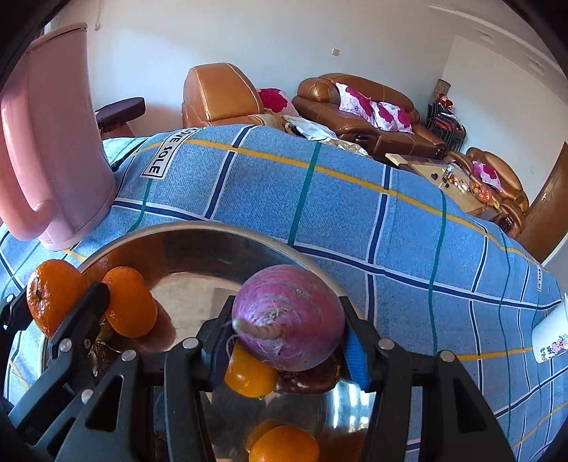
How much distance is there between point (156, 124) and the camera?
1.626m

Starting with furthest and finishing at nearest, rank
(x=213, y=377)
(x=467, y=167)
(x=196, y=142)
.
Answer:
(x=467, y=167)
(x=196, y=142)
(x=213, y=377)

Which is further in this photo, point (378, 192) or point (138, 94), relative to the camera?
point (138, 94)

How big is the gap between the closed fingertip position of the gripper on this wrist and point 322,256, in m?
0.071

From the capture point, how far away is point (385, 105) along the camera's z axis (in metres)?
2.037

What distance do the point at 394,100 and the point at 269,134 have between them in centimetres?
306.9

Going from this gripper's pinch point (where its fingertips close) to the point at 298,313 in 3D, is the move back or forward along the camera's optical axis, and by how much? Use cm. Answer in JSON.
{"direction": "back", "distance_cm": 4.9}

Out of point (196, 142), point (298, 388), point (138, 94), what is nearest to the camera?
point (298, 388)

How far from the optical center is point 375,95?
203.6 centimetres

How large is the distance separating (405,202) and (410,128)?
2.941 m

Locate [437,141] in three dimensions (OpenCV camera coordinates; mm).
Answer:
(2159, -1473, 2320)

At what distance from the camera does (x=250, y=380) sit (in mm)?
99

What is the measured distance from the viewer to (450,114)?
90.31 inches

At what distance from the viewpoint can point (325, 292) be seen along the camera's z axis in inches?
3.60

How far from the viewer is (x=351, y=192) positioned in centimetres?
19.6

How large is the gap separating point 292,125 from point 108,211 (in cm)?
118.7

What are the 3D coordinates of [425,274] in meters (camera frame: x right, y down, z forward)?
(0.145, 0.031, 0.194)

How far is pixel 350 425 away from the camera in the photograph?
10.0cm

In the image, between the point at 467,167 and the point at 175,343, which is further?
the point at 467,167

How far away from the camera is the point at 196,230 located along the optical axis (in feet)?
0.490

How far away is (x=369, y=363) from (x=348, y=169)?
181 millimetres

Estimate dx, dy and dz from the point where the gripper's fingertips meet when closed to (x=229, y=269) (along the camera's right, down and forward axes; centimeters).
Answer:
(-4.4, -1.8, 3.1)

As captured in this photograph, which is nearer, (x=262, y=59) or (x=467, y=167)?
(x=262, y=59)

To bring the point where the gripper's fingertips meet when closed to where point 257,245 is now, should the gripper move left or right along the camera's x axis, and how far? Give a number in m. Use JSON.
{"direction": "left", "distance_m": 0.021}

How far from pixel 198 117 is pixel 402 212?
1141mm

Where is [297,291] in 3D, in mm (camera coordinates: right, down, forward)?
(4, 19, 86)

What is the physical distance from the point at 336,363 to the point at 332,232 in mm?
117
